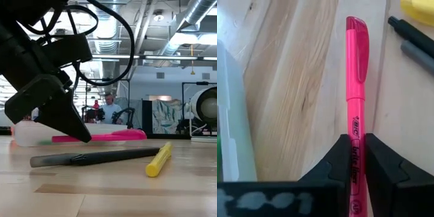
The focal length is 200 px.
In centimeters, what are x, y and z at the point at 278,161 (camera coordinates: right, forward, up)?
(-3.3, 14.0, -3.8)

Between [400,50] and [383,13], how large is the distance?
0.137 feet

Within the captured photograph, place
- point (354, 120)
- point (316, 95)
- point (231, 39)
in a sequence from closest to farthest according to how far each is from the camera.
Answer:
point (354, 120) → point (316, 95) → point (231, 39)

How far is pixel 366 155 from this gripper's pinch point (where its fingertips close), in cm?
2.0

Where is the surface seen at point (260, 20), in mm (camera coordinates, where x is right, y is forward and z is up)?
(-67, 209, 91)

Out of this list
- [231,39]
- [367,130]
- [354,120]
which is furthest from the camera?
[231,39]

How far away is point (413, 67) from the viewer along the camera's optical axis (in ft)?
0.43

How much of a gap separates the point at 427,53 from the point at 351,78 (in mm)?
60

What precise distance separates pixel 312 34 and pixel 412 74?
9.5 centimetres

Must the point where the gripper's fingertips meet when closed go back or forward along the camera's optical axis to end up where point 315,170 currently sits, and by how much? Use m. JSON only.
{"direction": "back", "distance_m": 0.042}

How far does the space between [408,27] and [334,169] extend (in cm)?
12.0

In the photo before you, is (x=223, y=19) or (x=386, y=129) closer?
(x=386, y=129)

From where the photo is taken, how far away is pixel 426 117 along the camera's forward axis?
0.12 meters

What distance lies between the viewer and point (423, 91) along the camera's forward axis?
124 millimetres

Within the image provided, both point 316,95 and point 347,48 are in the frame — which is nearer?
point 347,48

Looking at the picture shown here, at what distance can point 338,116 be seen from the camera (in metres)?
0.14

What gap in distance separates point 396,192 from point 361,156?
1.57 inches

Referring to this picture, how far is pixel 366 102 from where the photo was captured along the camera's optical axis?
0.442 feet

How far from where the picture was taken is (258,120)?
0.16 m

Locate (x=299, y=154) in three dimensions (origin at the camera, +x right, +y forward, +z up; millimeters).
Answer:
(-18, 137, -32)

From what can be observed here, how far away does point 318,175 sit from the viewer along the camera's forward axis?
2.50 inches

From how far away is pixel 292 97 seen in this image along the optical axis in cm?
15.7

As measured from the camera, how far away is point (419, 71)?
130 mm

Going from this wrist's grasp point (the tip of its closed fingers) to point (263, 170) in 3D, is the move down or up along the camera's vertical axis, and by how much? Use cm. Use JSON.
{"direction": "down", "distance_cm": 2.4}

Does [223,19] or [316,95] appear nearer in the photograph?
[316,95]

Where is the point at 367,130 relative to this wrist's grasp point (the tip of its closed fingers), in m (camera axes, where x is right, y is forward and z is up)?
(0.008, 0.019, 0.006)
